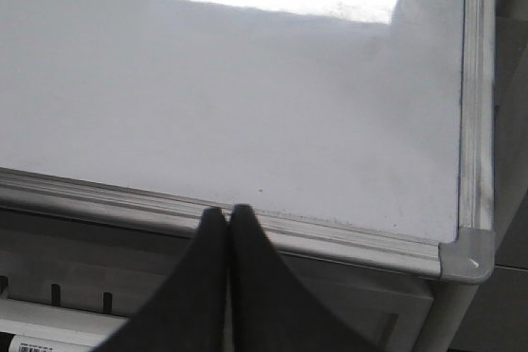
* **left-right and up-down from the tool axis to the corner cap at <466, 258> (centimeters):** 14 right, then 10 down
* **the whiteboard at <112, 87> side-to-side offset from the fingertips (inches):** 3 left
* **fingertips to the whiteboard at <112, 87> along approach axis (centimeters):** 18
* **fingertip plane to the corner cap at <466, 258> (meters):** 0.12
